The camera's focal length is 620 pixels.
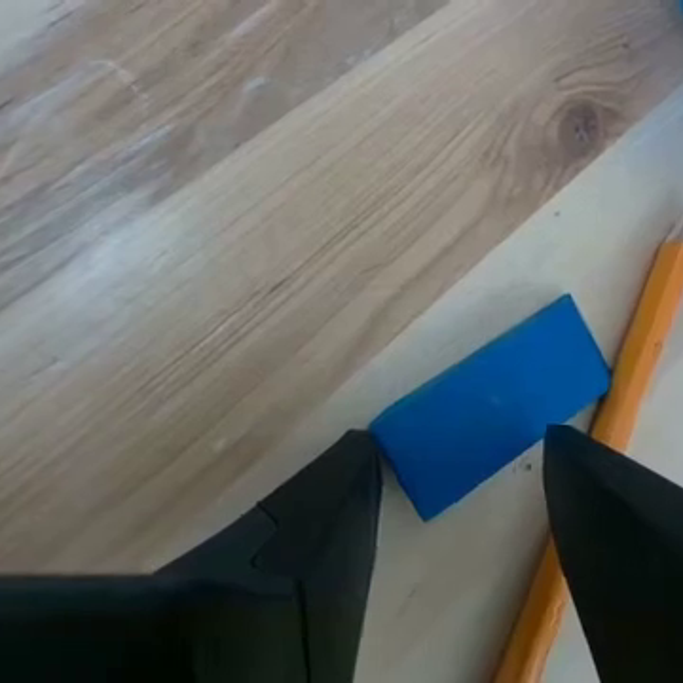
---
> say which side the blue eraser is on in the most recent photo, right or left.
right
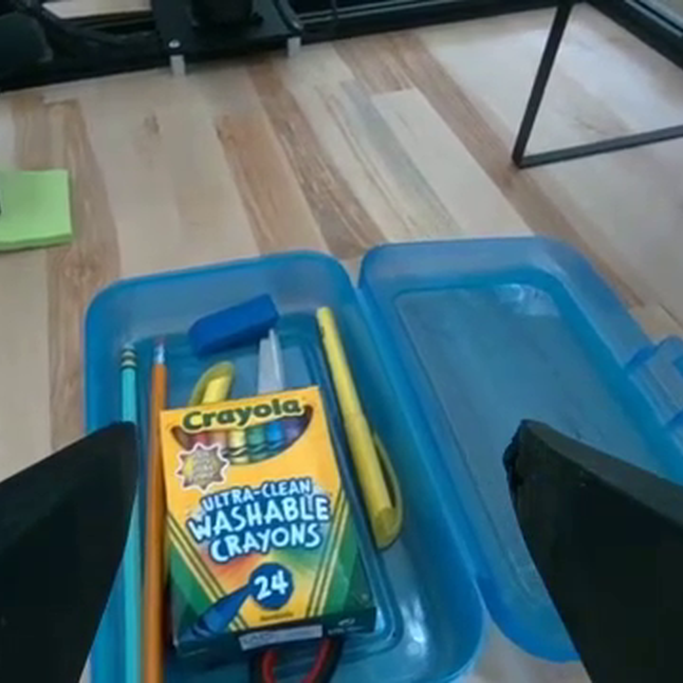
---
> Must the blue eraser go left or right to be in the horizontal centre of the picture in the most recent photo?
right
